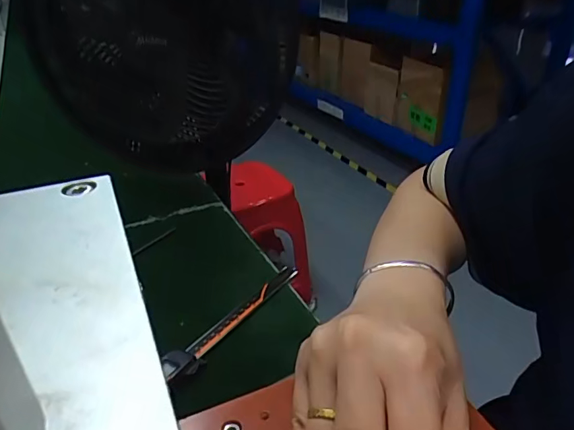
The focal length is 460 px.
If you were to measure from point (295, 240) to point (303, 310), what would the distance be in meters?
0.766

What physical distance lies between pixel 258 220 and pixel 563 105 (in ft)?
2.858

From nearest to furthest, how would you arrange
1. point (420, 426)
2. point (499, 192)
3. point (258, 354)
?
1. point (420, 426)
2. point (499, 192)
3. point (258, 354)

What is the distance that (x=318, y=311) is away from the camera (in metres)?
1.280

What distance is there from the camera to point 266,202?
106.8cm

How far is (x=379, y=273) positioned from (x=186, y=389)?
0.611 ft

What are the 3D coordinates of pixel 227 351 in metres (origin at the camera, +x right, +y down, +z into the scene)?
(-0.050, 0.115, 0.386)

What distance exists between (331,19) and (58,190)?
110.0 centimetres

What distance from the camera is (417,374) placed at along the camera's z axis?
0.560 ft

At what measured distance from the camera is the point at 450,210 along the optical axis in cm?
35.0

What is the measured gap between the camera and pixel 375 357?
0.175 metres

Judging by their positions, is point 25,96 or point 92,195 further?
point 25,96

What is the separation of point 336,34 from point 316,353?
3.871ft

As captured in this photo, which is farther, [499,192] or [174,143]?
[174,143]

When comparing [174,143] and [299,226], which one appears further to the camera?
[299,226]

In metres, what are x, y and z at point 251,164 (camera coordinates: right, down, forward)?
(-0.085, -0.121, 1.100)

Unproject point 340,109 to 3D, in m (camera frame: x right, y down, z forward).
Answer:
(0.195, -0.381, 1.656)

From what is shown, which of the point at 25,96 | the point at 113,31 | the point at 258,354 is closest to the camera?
the point at 258,354

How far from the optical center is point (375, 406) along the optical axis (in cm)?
16.8

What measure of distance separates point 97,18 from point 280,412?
479mm

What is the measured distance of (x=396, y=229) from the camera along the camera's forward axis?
353 mm

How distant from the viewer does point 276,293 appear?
44.6cm

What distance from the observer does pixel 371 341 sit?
0.177 metres
